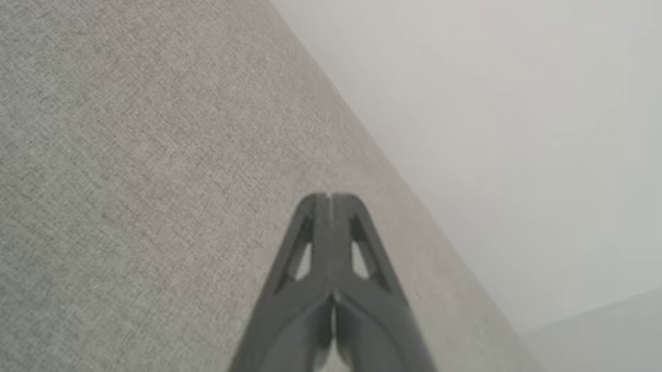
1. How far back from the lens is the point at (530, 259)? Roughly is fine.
770 mm
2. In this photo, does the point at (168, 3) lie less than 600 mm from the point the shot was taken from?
yes
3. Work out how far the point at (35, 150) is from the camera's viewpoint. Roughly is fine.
191 mm
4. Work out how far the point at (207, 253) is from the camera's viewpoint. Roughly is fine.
238 mm
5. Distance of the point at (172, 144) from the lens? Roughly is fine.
248 mm
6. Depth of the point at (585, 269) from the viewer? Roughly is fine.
767 mm
